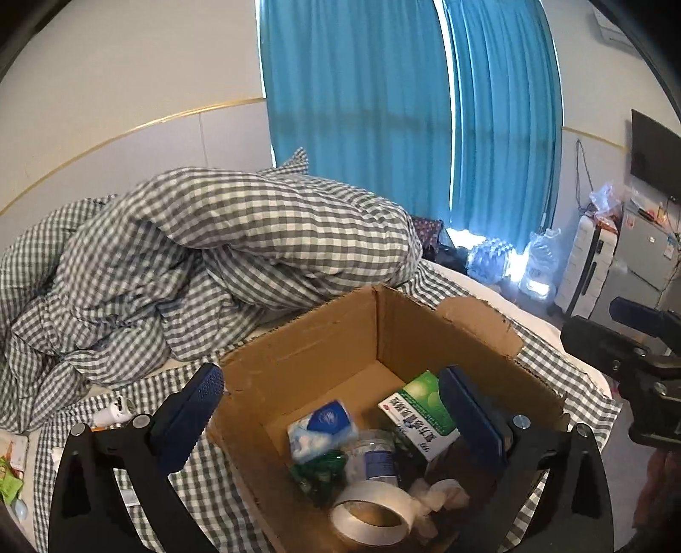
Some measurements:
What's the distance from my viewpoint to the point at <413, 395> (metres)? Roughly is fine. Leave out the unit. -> 0.27
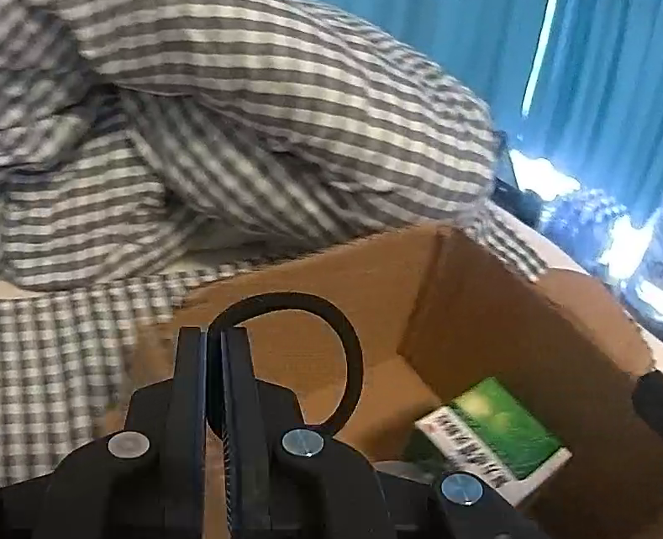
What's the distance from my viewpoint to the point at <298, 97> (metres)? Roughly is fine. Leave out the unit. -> 0.36
